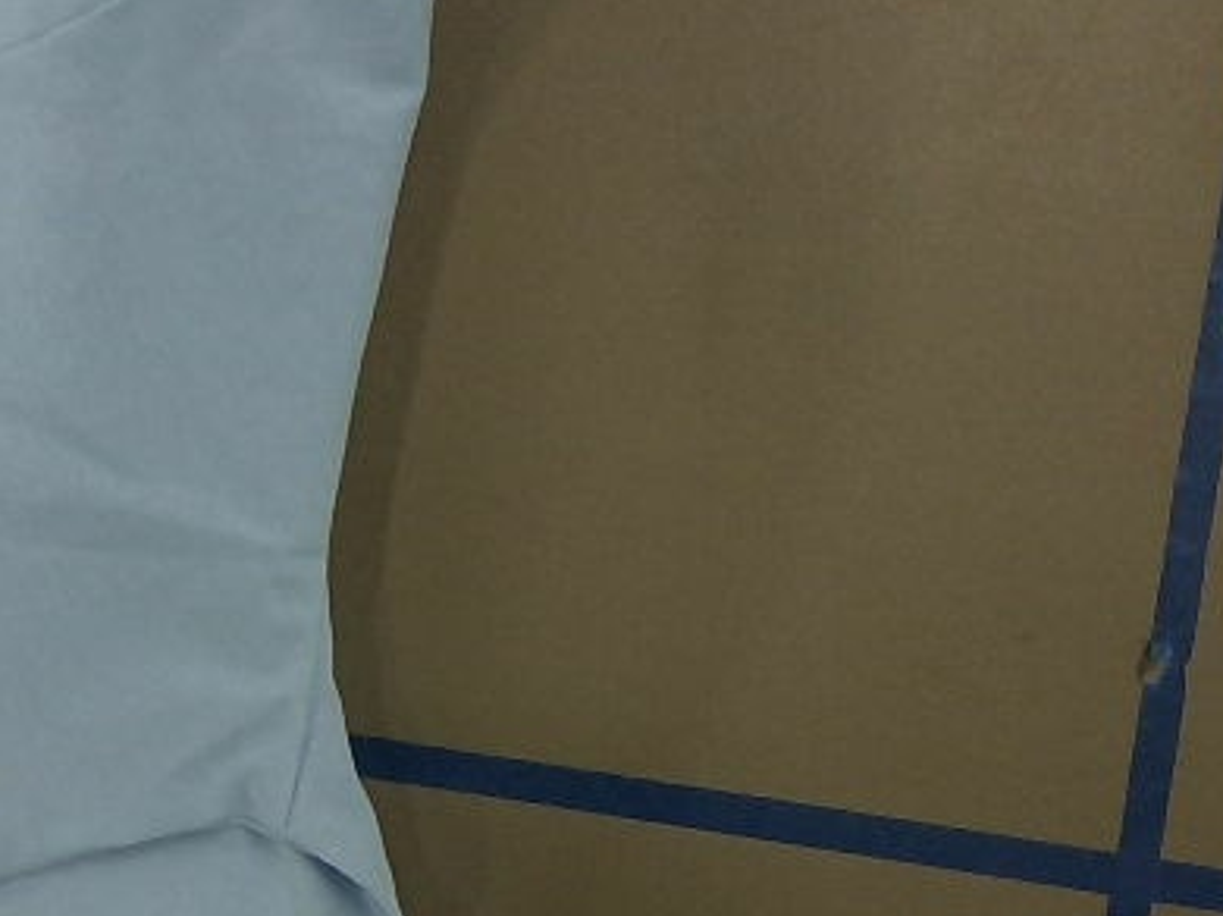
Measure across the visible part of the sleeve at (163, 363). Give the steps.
Real size ~ 17.5 cm
Edges: (29, 40), (310, 715)
Size in pixels = sqrt((310 - 29)**2 + (715 - 40)**2) = 731 px
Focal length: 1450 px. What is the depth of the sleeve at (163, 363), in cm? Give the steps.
Distance from the camera = focal length * real size / size in pixels = 1450 * 17.5 / 731 = 34.7 cm
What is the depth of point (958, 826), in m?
0.340
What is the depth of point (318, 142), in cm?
34.4
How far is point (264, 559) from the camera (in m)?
0.341
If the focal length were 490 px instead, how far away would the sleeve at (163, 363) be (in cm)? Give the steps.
Distance from the camera = focal length * real size / size in pixels = 490 * 17.5 / 731 = 11.7 cm
